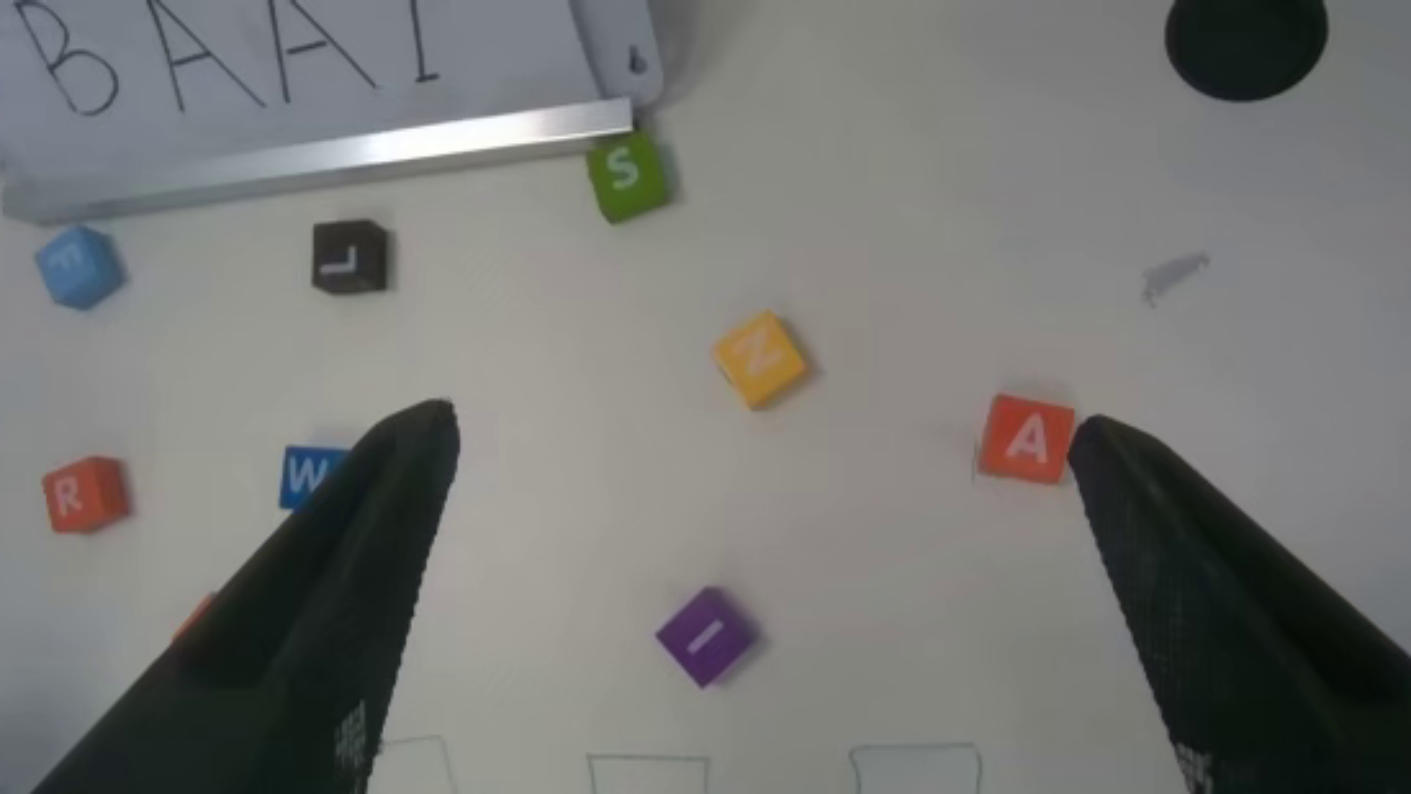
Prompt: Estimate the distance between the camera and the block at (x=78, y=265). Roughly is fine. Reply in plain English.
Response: The block at (x=78, y=265) sits about 16 inches away.

